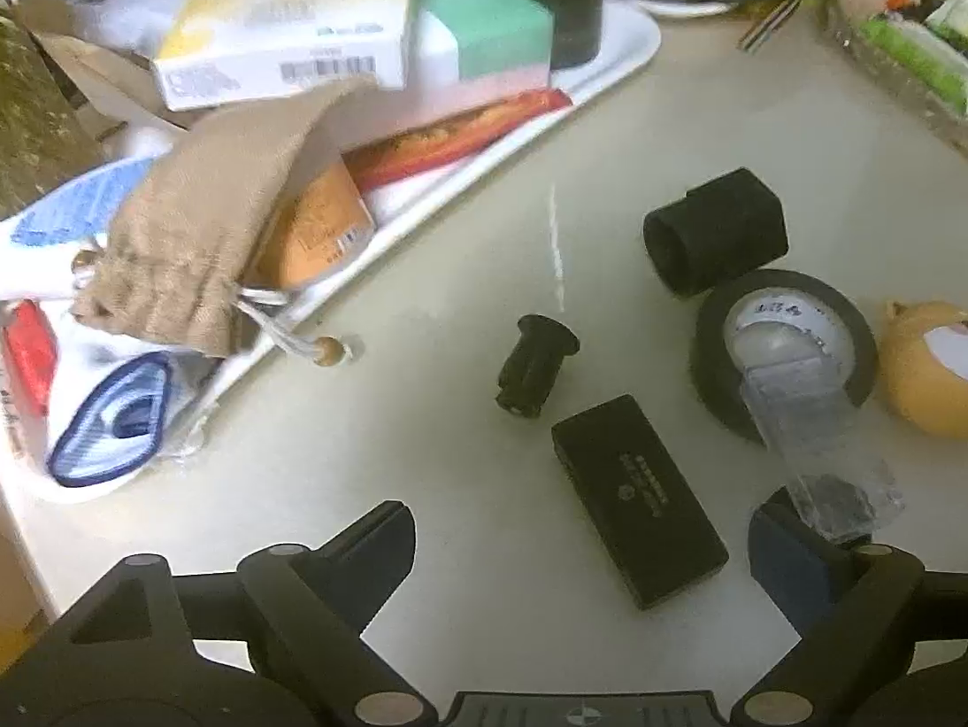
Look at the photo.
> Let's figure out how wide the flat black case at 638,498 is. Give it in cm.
3.3 cm
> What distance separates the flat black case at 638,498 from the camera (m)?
0.207 m
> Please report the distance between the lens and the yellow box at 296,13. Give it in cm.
23.2 cm
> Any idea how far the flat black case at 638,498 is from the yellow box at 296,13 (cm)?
23.8 cm
